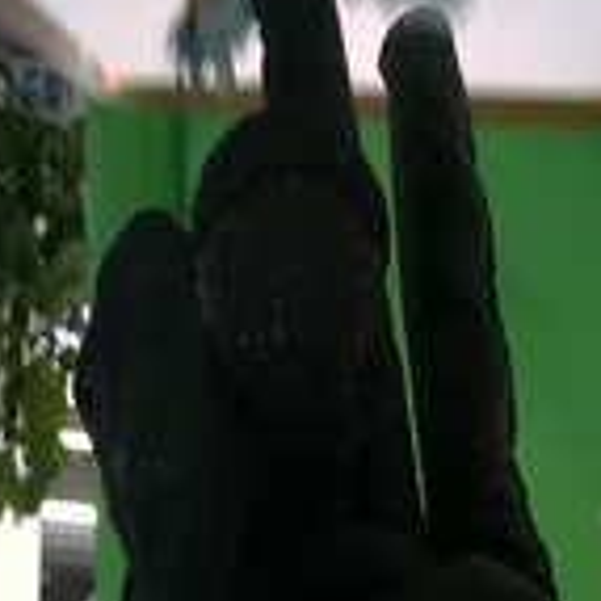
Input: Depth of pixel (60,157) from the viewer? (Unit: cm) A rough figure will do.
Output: 240 cm
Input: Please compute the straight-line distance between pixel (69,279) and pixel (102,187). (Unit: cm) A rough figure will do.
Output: 140 cm
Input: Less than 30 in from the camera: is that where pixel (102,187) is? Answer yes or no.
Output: No
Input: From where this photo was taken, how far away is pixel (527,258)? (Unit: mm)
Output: 1067 mm
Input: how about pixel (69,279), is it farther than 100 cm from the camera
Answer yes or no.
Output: Yes
